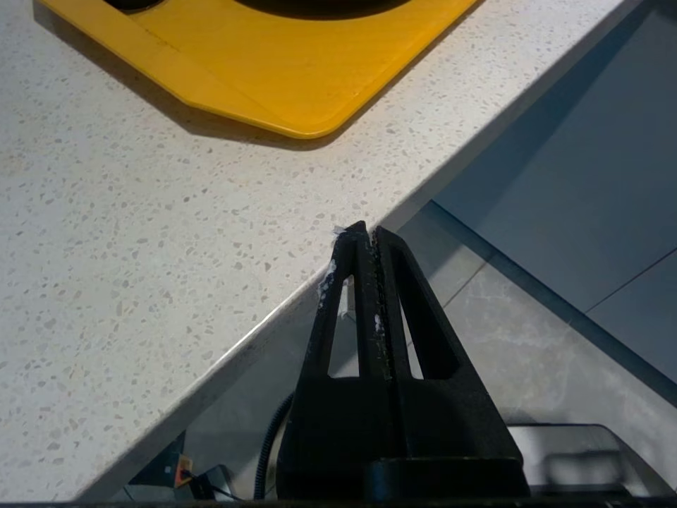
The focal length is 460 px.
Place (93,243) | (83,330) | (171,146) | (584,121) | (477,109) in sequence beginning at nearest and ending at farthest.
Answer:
(83,330) → (93,243) → (171,146) → (477,109) → (584,121)

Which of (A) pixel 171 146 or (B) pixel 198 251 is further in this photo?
(A) pixel 171 146

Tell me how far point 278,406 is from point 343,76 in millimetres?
881

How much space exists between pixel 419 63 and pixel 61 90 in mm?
243

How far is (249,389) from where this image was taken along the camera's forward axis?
1.062 m

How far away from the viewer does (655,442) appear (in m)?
1.013

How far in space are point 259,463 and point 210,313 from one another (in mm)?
874

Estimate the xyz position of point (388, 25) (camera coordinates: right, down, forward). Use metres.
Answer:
(0.036, -0.167, 0.337)

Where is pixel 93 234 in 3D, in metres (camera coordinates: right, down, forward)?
(-0.136, -0.011, 0.252)

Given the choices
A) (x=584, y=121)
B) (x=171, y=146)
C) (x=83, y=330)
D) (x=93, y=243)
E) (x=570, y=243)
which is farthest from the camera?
(x=570, y=243)

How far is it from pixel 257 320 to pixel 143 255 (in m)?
0.074

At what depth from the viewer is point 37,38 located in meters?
0.326

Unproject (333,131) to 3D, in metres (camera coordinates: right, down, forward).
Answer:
(-0.003, -0.077, 0.291)

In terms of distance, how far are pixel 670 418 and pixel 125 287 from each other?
1.223m

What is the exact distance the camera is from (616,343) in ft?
3.674

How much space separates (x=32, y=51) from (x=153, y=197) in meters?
0.165

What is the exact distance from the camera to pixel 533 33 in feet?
1.119

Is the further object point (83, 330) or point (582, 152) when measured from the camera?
point (582, 152)

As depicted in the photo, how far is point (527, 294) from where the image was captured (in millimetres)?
1181

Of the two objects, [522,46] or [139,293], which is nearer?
[139,293]

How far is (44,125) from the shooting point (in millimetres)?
288

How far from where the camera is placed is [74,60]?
12.44 inches

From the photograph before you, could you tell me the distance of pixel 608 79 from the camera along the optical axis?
0.666 meters
